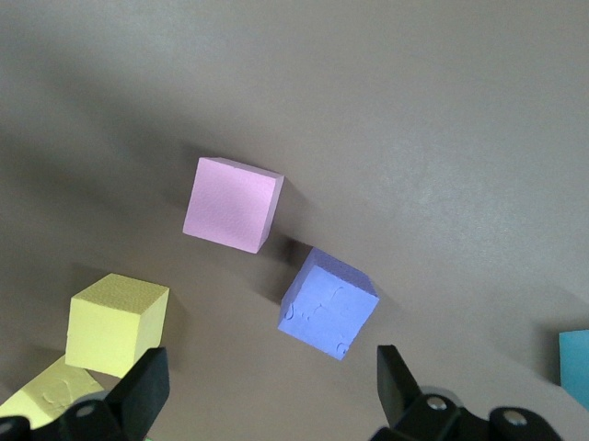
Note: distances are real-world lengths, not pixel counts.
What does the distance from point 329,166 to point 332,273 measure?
0.10m

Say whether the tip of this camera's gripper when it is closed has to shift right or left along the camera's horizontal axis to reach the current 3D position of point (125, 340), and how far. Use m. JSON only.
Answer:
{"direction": "left", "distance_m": 0.131}

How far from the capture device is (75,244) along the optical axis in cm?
34.5

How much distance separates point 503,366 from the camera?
344 millimetres

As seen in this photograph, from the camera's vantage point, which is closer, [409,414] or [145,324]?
[409,414]

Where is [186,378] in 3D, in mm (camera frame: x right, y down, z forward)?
(-113, 162, 365)

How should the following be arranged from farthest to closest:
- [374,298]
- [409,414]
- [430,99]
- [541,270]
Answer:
[541,270] → [430,99] → [374,298] → [409,414]

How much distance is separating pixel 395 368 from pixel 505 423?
3.9 centimetres

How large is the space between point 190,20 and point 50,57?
0.13 metres

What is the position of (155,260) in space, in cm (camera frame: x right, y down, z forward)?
(-13.5, 3.7, 34.3)

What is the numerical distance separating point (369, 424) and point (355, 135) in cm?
29.1

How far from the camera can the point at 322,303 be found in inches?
11.02

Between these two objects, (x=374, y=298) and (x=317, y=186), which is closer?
(x=374, y=298)

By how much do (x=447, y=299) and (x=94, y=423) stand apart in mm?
311

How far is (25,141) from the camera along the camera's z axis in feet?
1.08

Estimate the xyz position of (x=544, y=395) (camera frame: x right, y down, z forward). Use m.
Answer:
(0.244, 0.171, 0.348)

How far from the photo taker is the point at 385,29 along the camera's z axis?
0.30m

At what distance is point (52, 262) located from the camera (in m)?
0.35

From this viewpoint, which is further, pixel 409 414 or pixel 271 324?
pixel 271 324

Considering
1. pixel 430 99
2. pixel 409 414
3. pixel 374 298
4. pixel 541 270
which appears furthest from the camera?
pixel 541 270

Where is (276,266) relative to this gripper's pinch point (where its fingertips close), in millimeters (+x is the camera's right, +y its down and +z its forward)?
(-8, -17, 174)

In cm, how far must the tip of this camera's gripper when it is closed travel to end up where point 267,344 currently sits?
20.0

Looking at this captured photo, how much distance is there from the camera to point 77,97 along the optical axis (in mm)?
319

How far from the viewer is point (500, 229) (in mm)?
321

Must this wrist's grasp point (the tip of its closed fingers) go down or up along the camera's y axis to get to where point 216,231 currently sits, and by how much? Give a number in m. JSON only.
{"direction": "up", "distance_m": 0.053}

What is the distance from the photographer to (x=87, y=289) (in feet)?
1.01

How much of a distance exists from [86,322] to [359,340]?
9.59 inches
